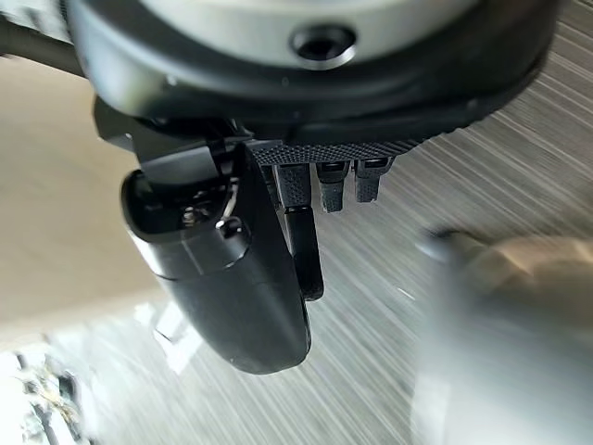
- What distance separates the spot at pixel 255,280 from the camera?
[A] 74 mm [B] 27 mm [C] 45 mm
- A
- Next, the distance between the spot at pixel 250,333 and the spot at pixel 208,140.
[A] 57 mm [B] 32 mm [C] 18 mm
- A
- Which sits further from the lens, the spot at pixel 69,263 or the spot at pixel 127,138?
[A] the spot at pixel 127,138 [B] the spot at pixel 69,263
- B
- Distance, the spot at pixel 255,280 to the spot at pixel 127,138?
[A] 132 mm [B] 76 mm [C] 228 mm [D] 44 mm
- D
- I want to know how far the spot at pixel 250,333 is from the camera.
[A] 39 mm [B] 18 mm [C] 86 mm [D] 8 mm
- C
